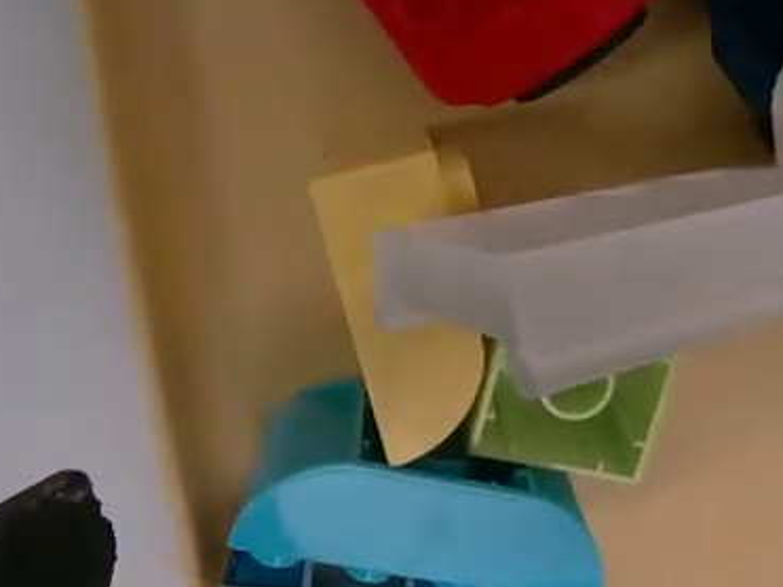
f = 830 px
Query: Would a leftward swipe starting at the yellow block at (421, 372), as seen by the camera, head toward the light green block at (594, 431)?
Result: no
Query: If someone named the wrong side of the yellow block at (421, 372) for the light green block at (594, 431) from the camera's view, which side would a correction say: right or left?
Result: right
